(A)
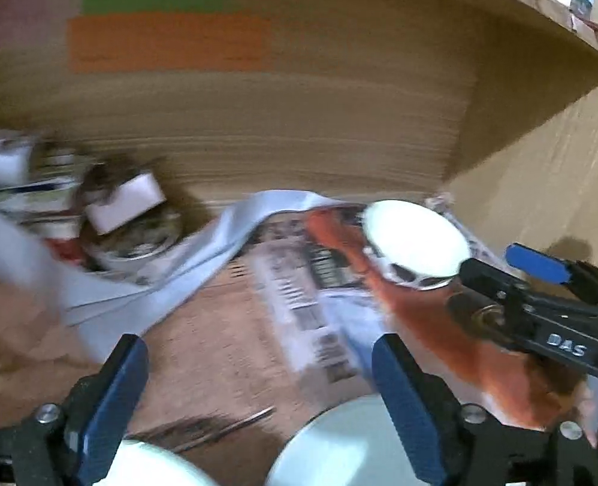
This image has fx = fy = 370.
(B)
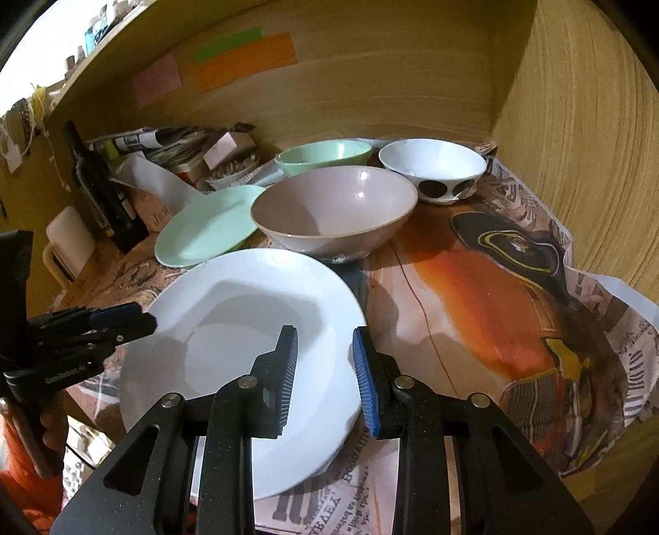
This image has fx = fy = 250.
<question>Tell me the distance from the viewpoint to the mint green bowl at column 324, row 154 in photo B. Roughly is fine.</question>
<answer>approx. 393 millimetres</answer>
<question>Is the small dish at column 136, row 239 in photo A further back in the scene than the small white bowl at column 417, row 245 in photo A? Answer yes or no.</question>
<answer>no</answer>
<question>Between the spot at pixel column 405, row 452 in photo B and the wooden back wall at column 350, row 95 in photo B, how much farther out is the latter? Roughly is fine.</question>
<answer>approx. 282 millimetres</answer>
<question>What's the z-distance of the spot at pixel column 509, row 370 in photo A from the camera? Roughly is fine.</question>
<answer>approx. 304 millimetres</answer>
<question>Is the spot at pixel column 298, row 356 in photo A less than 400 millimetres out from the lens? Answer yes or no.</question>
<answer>yes</answer>
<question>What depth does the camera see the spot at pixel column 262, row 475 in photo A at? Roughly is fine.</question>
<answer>approx. 216 millimetres</answer>
